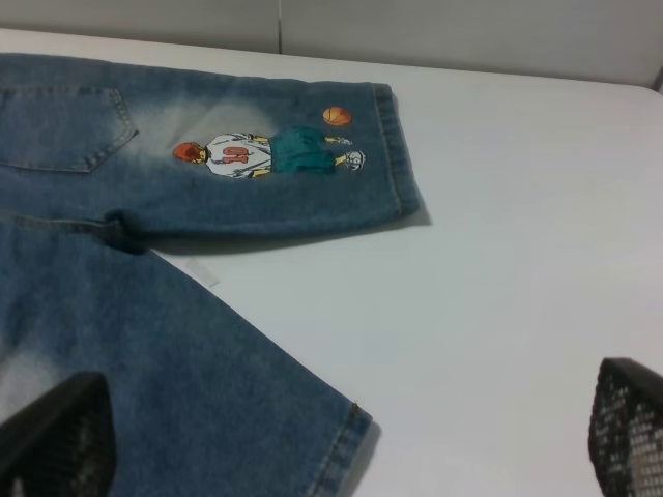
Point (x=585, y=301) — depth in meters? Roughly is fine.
0.48

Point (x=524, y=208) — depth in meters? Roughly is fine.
0.55

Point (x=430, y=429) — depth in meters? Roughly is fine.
0.40

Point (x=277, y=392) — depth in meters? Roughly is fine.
0.41

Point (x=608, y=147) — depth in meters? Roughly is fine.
0.61

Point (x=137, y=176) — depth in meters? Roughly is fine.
0.53

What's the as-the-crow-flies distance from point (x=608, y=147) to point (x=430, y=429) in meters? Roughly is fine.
0.36

